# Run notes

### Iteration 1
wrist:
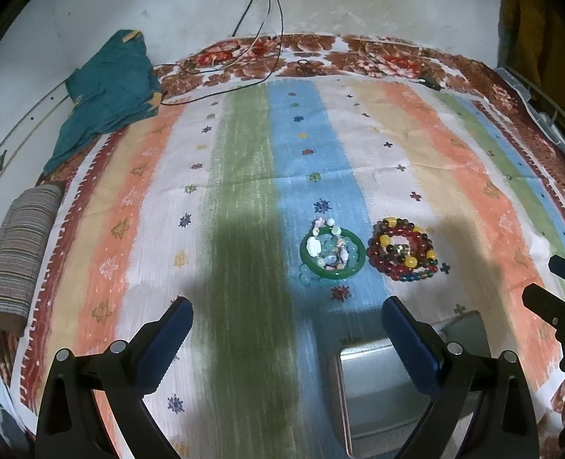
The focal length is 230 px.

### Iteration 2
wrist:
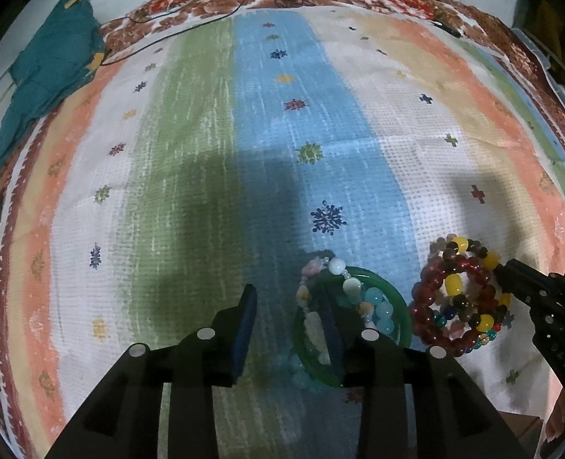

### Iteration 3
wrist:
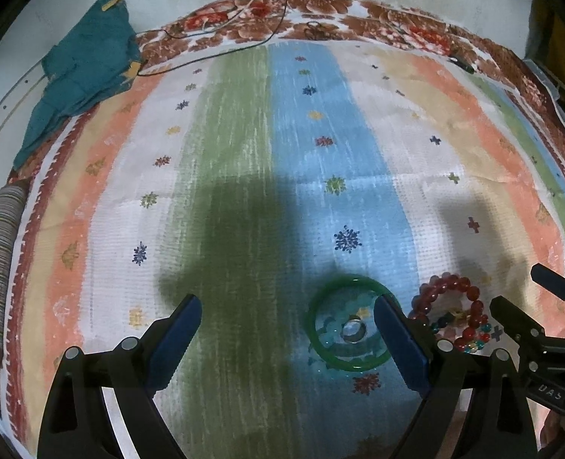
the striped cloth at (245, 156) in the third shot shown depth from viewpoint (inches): 9
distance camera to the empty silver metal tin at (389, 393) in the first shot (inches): 7
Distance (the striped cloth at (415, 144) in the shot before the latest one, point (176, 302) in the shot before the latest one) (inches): 9
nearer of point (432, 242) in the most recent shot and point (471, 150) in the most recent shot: point (432, 242) in the most recent shot
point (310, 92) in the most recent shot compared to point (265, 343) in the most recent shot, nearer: point (265, 343) in the most recent shot
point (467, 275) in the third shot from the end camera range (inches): 9
